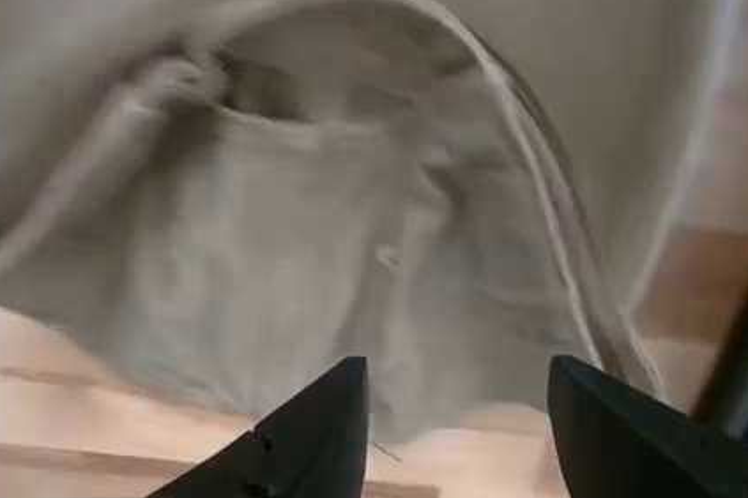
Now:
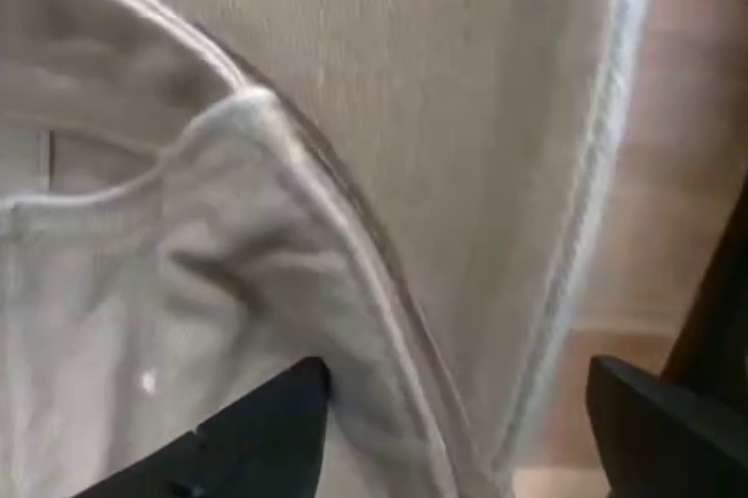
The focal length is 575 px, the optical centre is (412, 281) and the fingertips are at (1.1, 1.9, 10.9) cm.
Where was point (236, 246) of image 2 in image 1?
[461, 163]
